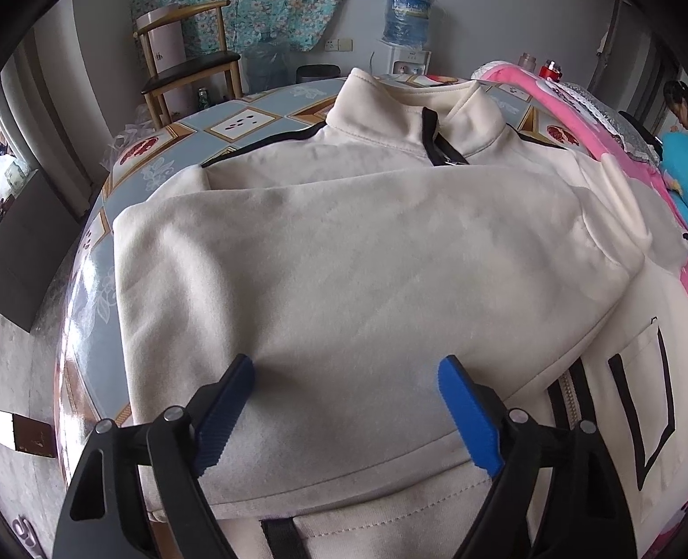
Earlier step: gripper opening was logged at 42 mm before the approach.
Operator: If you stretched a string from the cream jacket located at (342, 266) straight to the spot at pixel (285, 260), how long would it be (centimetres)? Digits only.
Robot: 3
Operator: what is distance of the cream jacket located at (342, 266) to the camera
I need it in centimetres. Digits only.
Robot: 13
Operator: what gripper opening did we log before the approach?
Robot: 42 mm
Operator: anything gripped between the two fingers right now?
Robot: No, the fingers are apart and nothing is gripped between them.
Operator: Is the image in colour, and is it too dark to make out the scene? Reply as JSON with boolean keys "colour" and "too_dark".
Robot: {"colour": true, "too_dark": false}
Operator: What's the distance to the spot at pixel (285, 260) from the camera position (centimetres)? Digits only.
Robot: 14
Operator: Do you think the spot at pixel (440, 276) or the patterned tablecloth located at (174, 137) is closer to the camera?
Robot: spot at pixel (440, 276)
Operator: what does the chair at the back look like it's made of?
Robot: The chair's frame looks like wood, with a dark padded seat.
